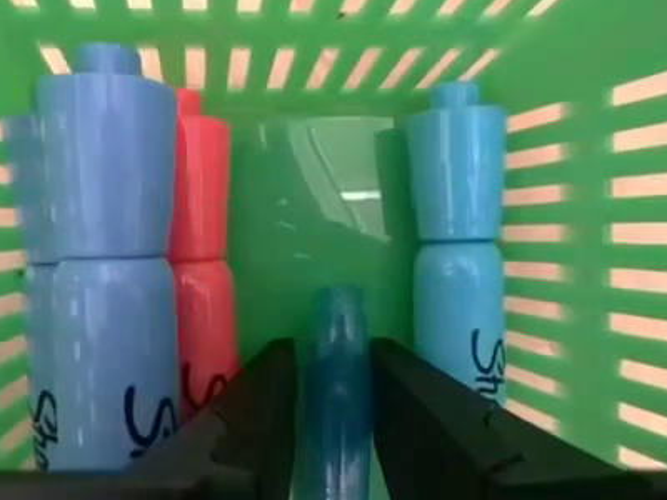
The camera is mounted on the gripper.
Q: How far away from the viewer does the blue marker near (336, 385) sit? Roughly is fine. Say it as you would aloud.
A: Ten centimetres
